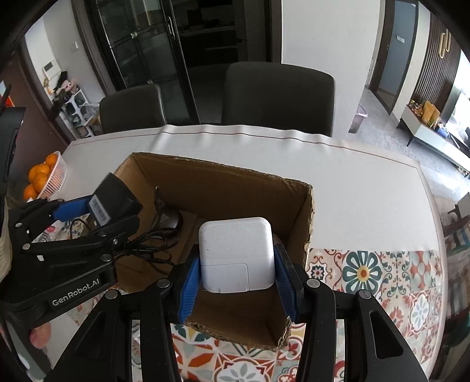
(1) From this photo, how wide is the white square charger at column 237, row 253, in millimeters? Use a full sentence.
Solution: The span of the white square charger at column 237, row 253 from edge to edge is 42 millimeters.
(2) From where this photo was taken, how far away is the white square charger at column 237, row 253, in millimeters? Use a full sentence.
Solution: The white square charger at column 237, row 253 appears at a camera distance of 100 millimeters.
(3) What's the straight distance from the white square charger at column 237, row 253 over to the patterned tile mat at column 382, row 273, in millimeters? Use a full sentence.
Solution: From the white square charger at column 237, row 253 to the patterned tile mat at column 382, row 273 it is 322 millimeters.
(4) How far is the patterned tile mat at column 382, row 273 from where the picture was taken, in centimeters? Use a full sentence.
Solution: The patterned tile mat at column 382, row 273 lies at roughly 23.8 centimeters from the camera.
